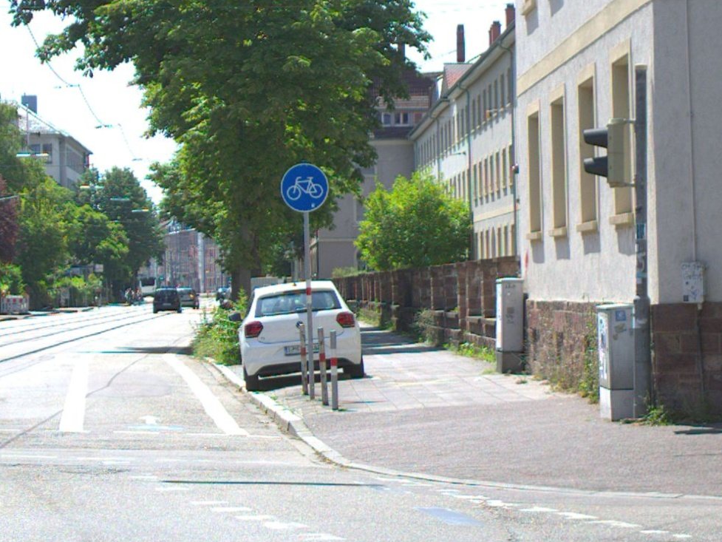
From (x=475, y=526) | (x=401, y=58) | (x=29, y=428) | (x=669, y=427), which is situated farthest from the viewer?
(x=401, y=58)

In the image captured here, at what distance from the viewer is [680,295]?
23.4m

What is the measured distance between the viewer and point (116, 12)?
199 ft

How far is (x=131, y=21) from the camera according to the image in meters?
65.4

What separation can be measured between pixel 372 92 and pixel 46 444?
29.9 meters

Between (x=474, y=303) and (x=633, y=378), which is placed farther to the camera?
(x=474, y=303)

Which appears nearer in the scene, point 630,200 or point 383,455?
point 383,455

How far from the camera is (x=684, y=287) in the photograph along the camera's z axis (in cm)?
2339

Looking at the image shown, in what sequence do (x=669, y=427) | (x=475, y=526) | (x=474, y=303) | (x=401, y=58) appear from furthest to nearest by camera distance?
1. (x=401, y=58)
2. (x=474, y=303)
3. (x=669, y=427)
4. (x=475, y=526)

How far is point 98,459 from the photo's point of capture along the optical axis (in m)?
22.2

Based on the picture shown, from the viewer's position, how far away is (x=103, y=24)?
211ft

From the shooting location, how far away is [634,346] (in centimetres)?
2389

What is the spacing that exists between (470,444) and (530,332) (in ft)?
37.0

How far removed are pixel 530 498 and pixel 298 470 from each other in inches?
132

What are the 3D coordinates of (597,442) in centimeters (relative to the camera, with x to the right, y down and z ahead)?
(209, 151, 2246)

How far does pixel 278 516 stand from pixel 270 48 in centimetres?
3614

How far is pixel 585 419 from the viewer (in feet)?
81.9

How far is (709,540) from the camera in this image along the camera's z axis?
594 inches

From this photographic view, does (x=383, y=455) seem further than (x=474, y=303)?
No

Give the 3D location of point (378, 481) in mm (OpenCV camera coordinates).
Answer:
(141, 1666, 20176)

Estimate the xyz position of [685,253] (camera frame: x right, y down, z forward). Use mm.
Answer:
(2970, -150, 23373)

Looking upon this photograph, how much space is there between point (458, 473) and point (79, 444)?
4.68 m

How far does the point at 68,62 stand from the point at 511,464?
1801 inches
